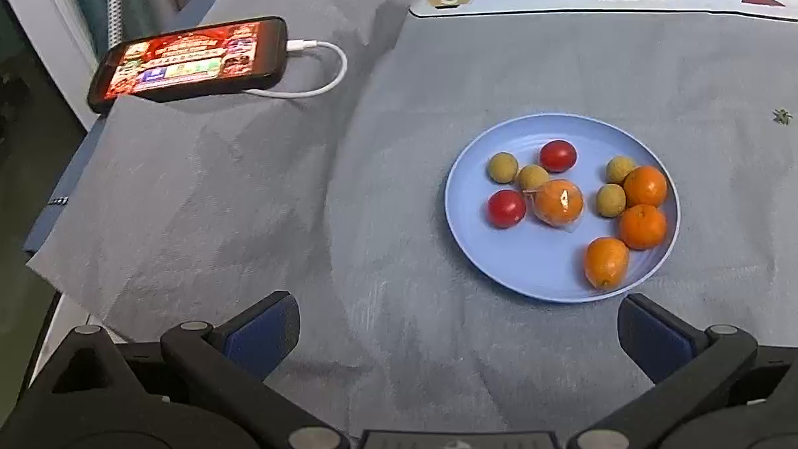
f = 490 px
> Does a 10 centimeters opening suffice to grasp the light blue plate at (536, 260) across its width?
Nope.
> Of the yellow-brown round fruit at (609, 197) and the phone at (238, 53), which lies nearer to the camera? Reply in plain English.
The phone is nearer the lens.
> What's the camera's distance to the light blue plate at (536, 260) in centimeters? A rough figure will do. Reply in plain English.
Depth: 39 centimeters.
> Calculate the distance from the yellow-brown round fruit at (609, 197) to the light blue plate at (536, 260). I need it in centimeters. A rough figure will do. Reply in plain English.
It's about 8 centimeters.
